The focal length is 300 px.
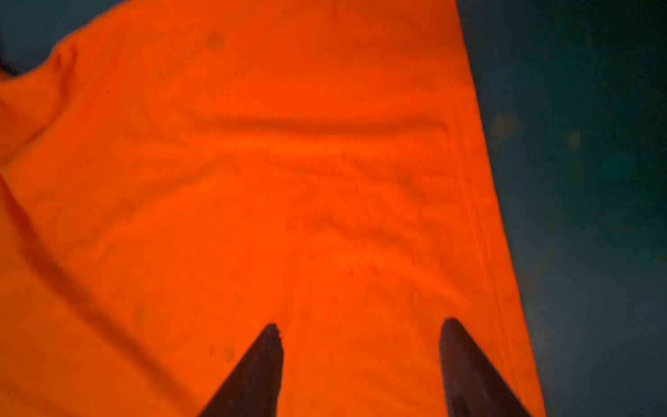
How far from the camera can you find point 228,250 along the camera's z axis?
23.6 cm

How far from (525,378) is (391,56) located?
0.218 m

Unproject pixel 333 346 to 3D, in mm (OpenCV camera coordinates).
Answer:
(1, 92, 232)

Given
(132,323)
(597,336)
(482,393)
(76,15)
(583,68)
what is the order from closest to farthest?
1. (482,393)
2. (583,68)
3. (597,336)
4. (76,15)
5. (132,323)

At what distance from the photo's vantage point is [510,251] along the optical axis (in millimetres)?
191

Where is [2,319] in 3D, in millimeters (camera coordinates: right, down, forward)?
(-297, 91, 305)

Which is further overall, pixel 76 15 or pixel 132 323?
pixel 132 323

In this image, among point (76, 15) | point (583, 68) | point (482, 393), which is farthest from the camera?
point (76, 15)

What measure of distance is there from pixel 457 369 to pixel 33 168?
1.109ft

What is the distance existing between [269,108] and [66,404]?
1.044 feet

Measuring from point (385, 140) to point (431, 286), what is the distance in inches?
3.81

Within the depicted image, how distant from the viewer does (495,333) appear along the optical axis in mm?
204

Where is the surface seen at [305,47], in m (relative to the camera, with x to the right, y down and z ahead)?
(-0.018, -0.100, 0.192)

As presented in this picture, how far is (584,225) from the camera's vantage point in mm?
178

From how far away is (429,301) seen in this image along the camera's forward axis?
209 millimetres

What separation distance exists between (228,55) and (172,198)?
10.9cm

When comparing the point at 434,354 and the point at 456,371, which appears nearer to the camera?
the point at 456,371

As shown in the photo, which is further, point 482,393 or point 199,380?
point 199,380

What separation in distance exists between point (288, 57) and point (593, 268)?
0.231 metres

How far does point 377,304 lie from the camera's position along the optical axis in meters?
0.218

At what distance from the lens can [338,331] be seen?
0.229 meters

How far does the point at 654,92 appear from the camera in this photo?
0.504 ft

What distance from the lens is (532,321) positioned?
198 millimetres
